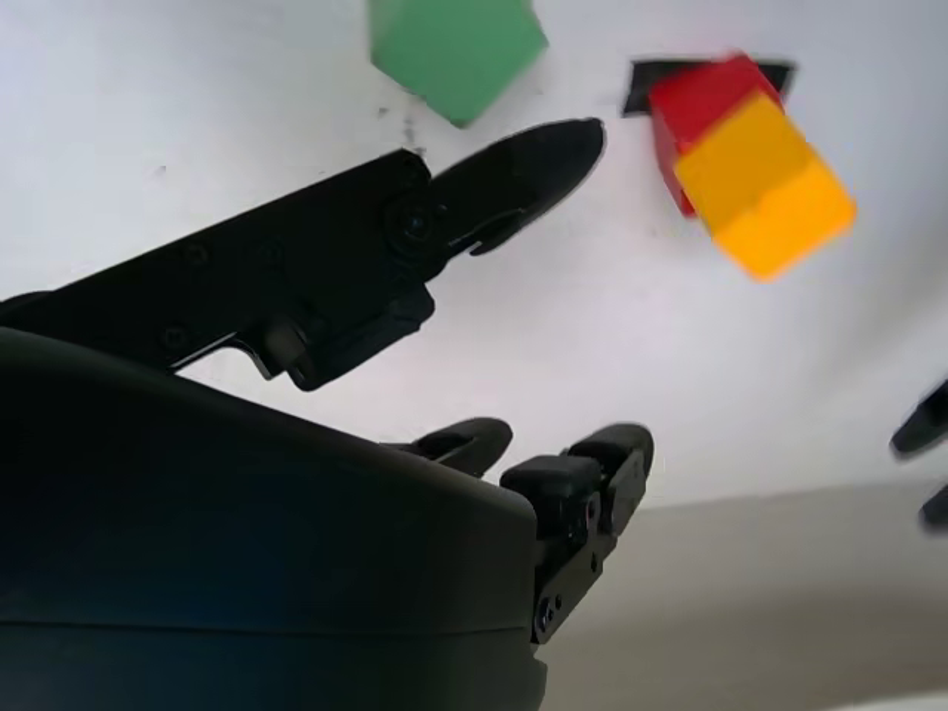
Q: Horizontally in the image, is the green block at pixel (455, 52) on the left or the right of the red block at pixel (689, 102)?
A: left
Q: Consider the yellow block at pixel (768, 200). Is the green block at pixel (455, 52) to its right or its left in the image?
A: left
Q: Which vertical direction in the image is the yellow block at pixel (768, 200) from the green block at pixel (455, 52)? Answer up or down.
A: down
